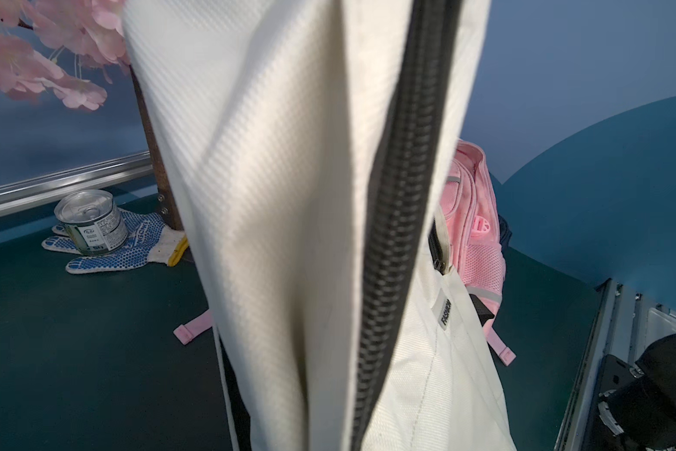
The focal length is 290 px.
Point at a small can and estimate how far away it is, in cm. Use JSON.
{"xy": [87, 211], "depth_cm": 40.5}
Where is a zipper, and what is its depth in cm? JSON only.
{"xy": [435, 21], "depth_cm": 4.9}
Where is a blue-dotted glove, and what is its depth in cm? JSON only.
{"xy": [156, 244], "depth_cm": 43.7}
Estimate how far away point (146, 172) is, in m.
0.501
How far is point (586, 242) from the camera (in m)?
0.532
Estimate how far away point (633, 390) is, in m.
0.333
